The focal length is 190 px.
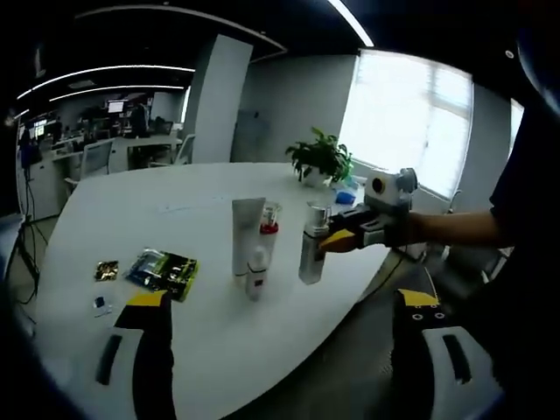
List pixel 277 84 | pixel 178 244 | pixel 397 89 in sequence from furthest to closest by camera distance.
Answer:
pixel 277 84 > pixel 397 89 > pixel 178 244

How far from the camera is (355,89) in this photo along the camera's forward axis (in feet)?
6.820

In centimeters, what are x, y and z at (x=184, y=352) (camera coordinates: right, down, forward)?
(-15.0, 21.4, 18.6)

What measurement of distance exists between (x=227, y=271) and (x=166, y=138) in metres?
2.788

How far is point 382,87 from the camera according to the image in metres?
1.828

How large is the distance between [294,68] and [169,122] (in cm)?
265.5

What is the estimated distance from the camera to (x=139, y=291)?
0.816 feet

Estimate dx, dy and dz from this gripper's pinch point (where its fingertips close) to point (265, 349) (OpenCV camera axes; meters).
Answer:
(-0.026, 0.170, 0.107)

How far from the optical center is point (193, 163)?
2.738 metres

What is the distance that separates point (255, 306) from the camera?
0.309 metres

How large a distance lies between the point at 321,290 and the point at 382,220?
8.60 inches

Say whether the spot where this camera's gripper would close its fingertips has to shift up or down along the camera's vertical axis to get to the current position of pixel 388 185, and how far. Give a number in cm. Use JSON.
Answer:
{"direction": "up", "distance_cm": 8.8}

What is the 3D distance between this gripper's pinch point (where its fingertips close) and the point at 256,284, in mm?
199

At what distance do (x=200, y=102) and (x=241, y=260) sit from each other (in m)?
2.899

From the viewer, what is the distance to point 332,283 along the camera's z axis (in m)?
0.403

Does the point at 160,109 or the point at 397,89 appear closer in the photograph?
the point at 397,89

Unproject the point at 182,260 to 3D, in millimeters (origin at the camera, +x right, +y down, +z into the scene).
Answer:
(-227, 113, 361)

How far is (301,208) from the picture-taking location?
2.555 ft

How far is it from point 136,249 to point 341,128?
2650mm

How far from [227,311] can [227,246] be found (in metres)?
0.195

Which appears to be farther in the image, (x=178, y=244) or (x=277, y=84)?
(x=277, y=84)

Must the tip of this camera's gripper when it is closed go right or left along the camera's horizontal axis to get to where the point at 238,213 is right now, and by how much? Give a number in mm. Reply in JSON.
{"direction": "left", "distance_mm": 66}

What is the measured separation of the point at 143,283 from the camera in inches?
10.53

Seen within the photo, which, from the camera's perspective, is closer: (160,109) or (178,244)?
(178,244)

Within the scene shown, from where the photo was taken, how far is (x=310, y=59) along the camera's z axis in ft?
7.632

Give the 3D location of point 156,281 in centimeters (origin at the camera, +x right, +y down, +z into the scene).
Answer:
(-25.4, 14.2, 28.5)

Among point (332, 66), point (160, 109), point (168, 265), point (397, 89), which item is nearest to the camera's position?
point (168, 265)
